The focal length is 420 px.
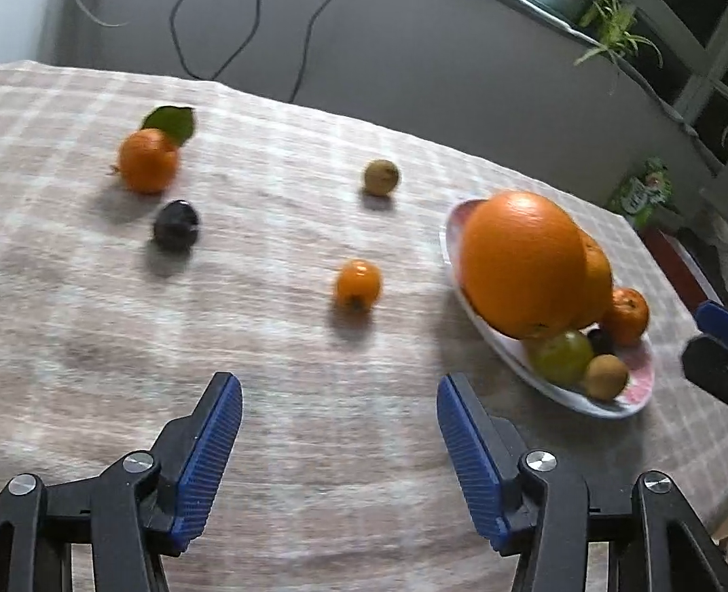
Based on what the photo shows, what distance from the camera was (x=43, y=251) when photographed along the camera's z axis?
0.16 meters

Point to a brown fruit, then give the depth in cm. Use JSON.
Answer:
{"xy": [382, 176], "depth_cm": 28.3}

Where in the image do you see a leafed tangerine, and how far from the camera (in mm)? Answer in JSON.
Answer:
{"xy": [148, 161], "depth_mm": 195}

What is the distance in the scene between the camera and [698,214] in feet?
3.21

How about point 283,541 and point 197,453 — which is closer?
point 197,453

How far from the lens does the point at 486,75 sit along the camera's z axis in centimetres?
62.4

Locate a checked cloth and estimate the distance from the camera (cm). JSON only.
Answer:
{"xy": [9, 331], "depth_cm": 12.7}

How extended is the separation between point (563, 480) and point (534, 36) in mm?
737

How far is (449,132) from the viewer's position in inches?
27.83

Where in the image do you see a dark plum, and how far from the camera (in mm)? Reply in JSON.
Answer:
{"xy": [176, 223], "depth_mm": 186}

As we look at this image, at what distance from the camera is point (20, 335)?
129mm

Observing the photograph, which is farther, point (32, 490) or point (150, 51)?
point (150, 51)

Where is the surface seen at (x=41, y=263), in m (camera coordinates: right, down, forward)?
(-0.150, -0.013, 0.153)

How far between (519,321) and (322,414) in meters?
0.10

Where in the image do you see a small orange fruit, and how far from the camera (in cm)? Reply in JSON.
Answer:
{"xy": [358, 285], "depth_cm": 20.3}

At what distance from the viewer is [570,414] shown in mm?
220

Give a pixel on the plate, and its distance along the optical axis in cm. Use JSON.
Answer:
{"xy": [572, 399], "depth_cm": 19.0}

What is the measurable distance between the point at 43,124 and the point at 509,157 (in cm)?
77.9

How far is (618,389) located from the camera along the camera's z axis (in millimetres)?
194

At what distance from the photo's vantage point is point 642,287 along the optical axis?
0.40 m

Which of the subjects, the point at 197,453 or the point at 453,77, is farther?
the point at 453,77

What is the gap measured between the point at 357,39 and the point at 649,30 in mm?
1624

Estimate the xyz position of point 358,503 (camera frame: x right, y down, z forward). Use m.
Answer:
(-0.001, 0.080, 0.148)
